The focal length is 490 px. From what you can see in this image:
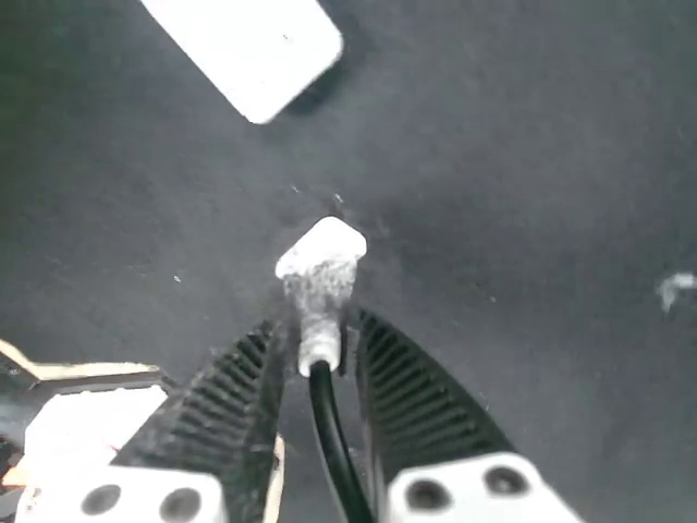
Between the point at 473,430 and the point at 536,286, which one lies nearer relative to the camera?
the point at 473,430

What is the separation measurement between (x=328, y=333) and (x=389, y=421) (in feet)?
0.118

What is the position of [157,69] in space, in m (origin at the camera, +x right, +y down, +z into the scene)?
(-0.053, -0.053, 0.141)

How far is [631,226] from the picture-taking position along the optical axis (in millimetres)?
156

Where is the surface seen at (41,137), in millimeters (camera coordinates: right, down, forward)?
(-93, -36, 153)

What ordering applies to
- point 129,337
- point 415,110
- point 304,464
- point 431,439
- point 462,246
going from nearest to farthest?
point 431,439 < point 415,110 < point 462,246 < point 129,337 < point 304,464

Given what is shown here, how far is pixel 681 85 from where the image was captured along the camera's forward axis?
0.135 meters

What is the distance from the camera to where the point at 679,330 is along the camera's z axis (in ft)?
0.569

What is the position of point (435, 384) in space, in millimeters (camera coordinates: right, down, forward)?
(19, 26, 101)

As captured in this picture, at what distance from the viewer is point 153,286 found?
0.177 m

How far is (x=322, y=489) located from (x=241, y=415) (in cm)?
15.7

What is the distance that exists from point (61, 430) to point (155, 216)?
4.12 inches

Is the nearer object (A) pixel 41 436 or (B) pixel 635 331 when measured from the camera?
(B) pixel 635 331

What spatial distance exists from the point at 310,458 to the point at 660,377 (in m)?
0.144

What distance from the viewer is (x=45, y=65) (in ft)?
0.468

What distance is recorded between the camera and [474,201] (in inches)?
6.09

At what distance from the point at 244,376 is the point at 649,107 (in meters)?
0.130

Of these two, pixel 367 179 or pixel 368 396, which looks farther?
pixel 367 179

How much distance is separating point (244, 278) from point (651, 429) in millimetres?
170

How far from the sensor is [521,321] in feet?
0.577

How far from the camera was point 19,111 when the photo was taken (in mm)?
150

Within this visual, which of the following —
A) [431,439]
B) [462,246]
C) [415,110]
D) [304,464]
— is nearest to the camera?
[431,439]

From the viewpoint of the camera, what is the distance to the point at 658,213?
0.153 m
